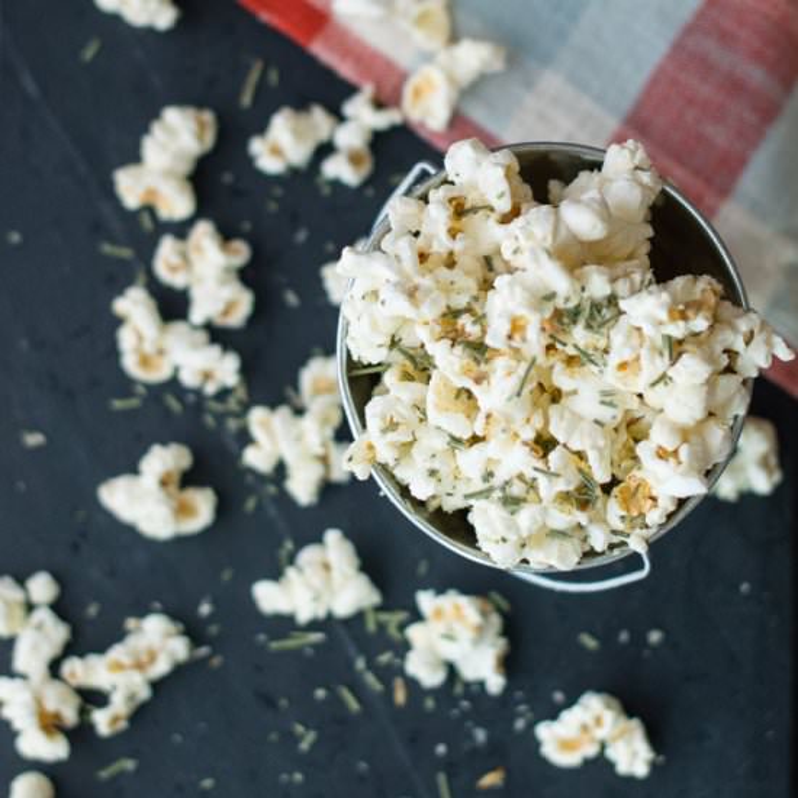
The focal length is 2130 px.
direct distance the metal bucket at (668, 260)–the metal handle attachment at (589, 585):
92 mm.
the metal handle attachment at (589, 585) measured length:
36 mm.
the metal handle attachment at (589, 585) z-depth:
554 mm.
the metal bucket grasp width:
103 mm.
the metal bucket camera distance:
516 mm.
